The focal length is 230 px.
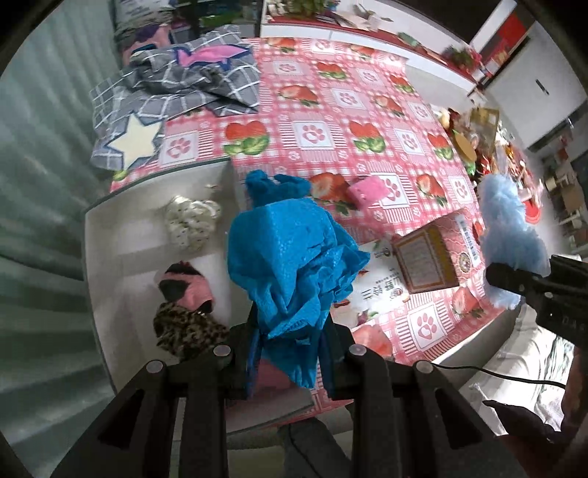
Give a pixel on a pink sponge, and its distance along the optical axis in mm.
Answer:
(367,189), 343 mm

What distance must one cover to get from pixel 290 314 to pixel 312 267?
21 mm

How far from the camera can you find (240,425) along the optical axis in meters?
0.173

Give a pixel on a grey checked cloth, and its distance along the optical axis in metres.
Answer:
[175, 85], 0.293 metres

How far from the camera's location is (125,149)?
0.294 meters

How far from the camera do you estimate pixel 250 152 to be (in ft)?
1.139

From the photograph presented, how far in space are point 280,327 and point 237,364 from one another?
2.2 centimetres

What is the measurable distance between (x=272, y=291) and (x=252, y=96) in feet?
1.338

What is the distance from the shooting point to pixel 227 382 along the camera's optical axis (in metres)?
0.064

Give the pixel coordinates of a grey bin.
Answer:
(121, 227)

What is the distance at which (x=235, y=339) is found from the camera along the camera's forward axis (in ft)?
0.279

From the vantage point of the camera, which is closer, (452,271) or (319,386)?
(452,271)

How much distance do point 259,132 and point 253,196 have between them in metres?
0.145

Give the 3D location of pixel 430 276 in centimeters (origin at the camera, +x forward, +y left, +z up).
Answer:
(22.4, -16.5, -3.0)

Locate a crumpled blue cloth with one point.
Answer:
(289, 265)

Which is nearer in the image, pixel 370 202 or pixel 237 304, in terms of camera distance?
pixel 237 304

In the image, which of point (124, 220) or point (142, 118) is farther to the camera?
point (142, 118)

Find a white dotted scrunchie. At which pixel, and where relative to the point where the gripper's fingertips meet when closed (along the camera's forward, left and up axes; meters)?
(190, 221), offset (0.123, 0.118, 0.070)

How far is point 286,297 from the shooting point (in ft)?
0.265

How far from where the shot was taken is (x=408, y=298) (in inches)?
10.37

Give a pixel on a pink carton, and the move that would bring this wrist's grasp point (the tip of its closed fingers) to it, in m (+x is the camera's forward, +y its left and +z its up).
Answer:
[430, 254], offset (0.087, -0.159, 0.031)

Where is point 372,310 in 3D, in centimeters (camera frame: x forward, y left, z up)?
(24.9, -10.0, -7.2)

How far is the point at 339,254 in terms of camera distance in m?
0.099
